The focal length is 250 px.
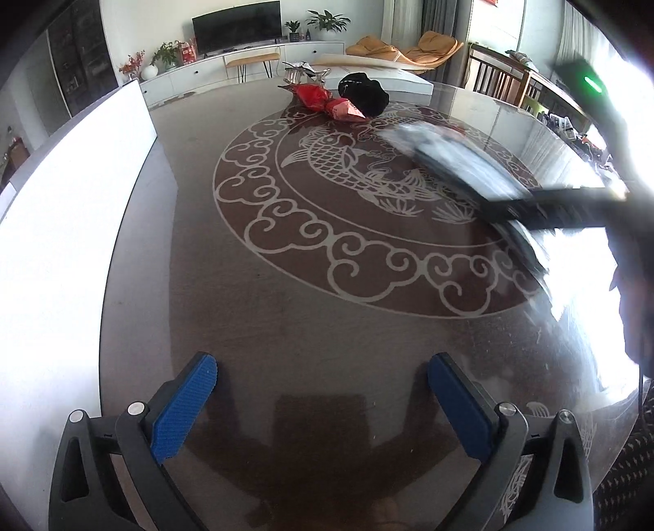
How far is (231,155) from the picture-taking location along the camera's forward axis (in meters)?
0.20

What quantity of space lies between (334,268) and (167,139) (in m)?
0.29

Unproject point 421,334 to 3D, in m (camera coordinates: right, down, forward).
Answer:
(0.051, 0.024, 0.120)

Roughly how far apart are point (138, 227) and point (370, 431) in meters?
0.21

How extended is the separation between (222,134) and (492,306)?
0.29 m

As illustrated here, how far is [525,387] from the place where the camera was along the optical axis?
10.1 centimetres

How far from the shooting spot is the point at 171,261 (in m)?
0.14

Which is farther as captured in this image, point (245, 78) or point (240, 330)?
point (245, 78)

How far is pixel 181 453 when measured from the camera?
0.09 meters

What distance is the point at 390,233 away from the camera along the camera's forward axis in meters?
0.15

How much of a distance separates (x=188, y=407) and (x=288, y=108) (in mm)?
324

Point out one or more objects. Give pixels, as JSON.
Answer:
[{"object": "white board", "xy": [61, 204]}]

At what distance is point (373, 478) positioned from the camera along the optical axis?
0.09 m

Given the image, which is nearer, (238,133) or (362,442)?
(362,442)

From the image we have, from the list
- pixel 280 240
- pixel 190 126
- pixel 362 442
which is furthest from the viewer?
pixel 190 126

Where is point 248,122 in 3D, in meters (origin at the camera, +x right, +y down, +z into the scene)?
(-0.083, -0.191, 0.240)

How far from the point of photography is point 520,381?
104 millimetres

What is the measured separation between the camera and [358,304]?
12.8 cm
